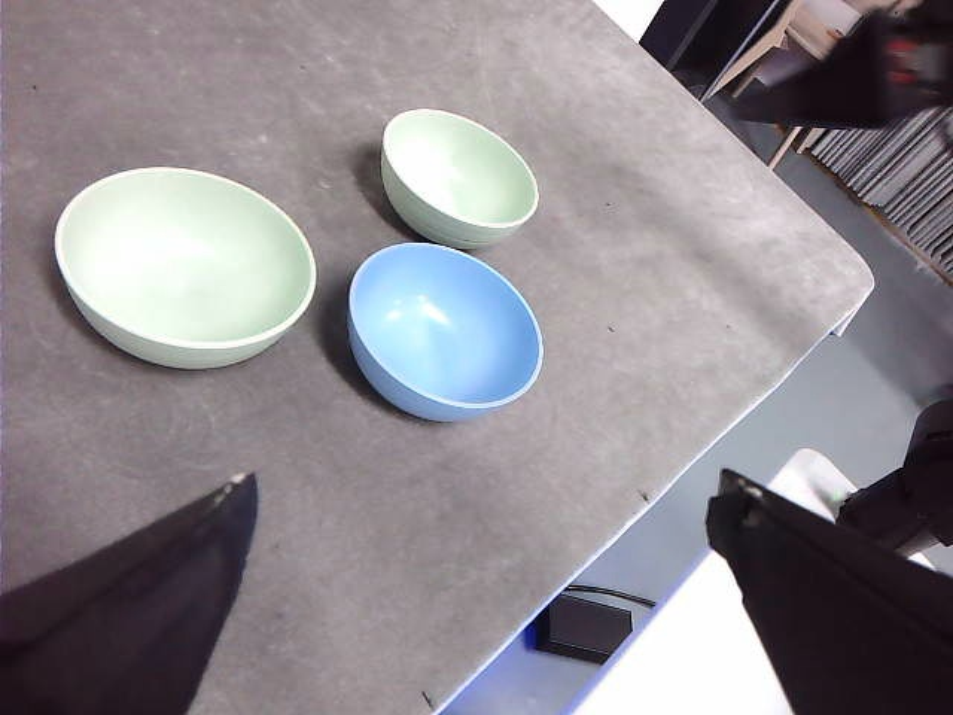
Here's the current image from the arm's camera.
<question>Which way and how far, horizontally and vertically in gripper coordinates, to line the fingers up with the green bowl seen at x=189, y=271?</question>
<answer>Left by 19.1 centimetres; down by 2.9 centimetres.</answer>
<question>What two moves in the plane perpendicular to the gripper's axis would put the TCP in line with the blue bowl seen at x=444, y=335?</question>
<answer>Left by 3.2 centimetres; down by 8.7 centimetres.</answer>
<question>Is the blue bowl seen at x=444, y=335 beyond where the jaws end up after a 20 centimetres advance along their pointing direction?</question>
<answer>Yes.</answer>
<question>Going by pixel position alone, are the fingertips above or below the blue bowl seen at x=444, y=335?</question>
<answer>Below.</answer>
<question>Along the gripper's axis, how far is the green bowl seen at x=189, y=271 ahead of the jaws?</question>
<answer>Approximately 31.3 centimetres.</answer>
